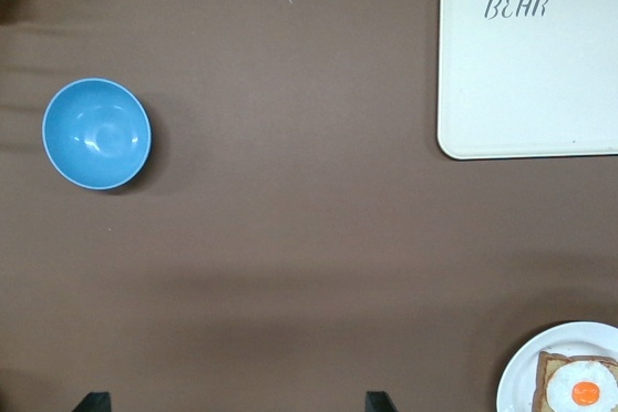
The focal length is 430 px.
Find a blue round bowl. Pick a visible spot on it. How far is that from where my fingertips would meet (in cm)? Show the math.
Where the fingertips would meet: pixel (240, 400), depth ≈ 16.4 cm
Blue round bowl: pixel (94, 123), depth ≈ 56.5 cm
Forward = object depth - fingertip depth = 56.5 - 16.4 = 40.1 cm
Right of the fingertips ≈ -21.8 cm
Down from the fingertips ≈ -21.5 cm
Straight-line distance = √(forward² + right² + down²) = √(40.1² + (-21.8)² + (-21.5)²) = 50.5 cm
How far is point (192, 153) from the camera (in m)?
0.579
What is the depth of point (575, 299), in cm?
60.4
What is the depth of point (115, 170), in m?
0.571
